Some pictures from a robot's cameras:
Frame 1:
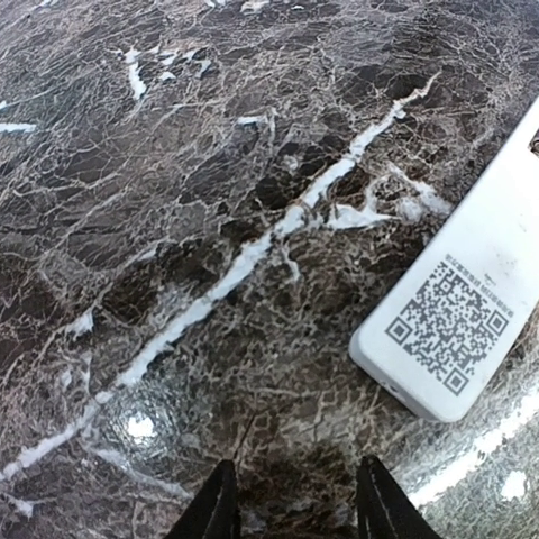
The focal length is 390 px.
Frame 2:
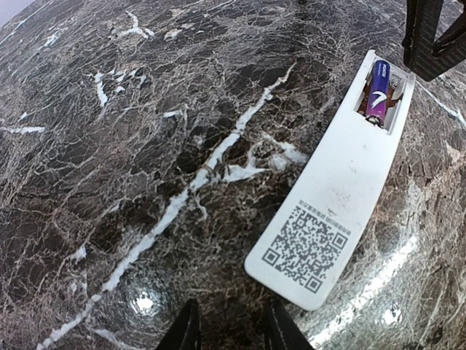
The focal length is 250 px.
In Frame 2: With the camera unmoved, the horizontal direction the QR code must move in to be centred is left.
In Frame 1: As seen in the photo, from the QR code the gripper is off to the left.
